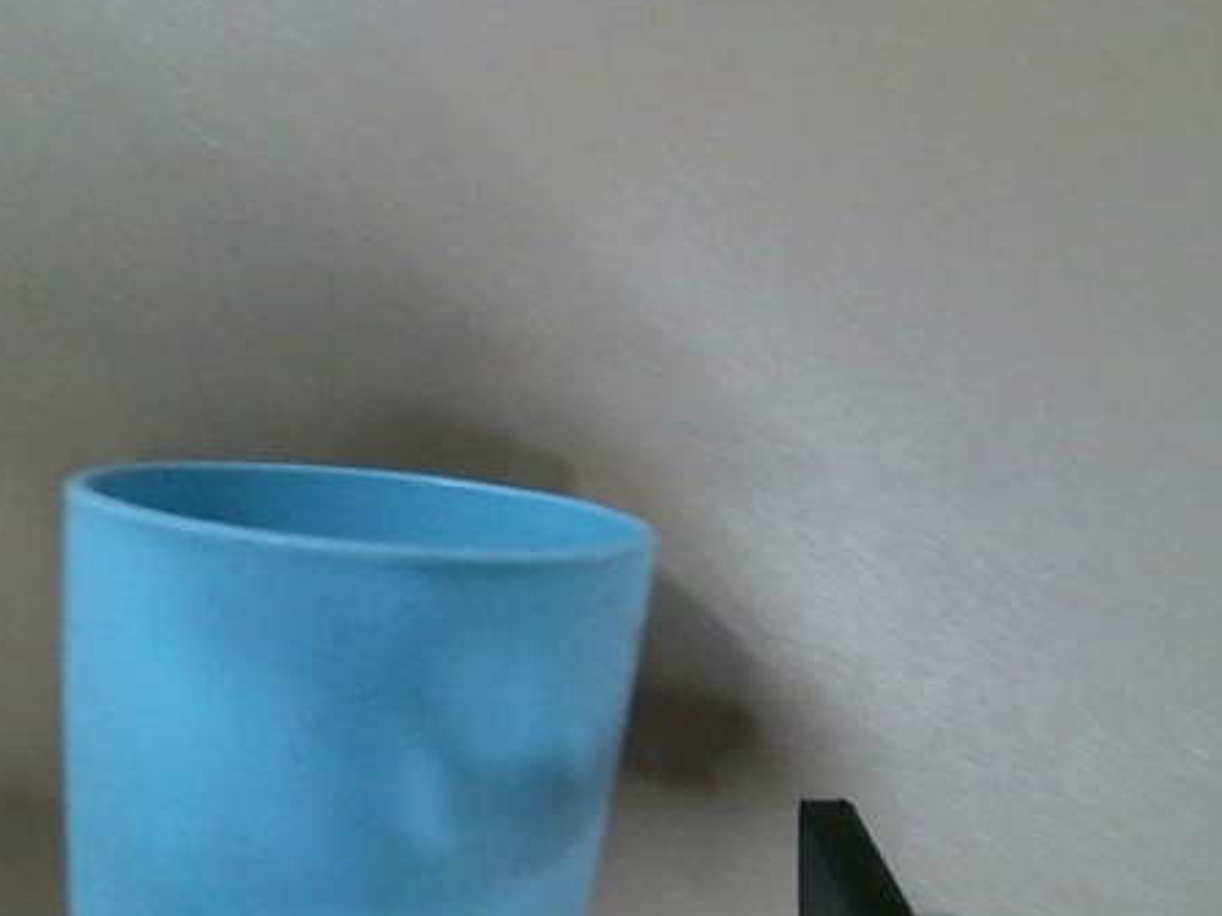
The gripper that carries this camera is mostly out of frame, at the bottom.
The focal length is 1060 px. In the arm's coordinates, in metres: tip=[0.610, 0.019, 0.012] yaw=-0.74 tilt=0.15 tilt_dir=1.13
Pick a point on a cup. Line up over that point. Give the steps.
Cup: pixel (359, 764)
Where the gripper would land: (511, 876)
Error right in the picture ≈ -0.012 m
Error up in the picture ≈ 0.027 m
Picture right, in the arm's axes = (cos(yaw), sin(yaw)) = (cos(-0.74), sin(-0.74)) = (0.738, -0.674)
Picture up, in the arm's axes = (-sin(yaw), cos(yaw)) = (0.674, 0.738)
Move = error right × picture right + error up × picture up = -0.012 × (0.738, -0.674) + 0.027 × (0.674, 0.738) = (0.009, 0.028) m
New position = tip + move = (0.610, 0.019) + (0.009, 0.028) = (0.619, 0.047) m
Distance to move = √(0.009² + 0.028²) = 0.029 m
Lined up already (within 0.02 m)? 0.029 ≥ 0.02, so no
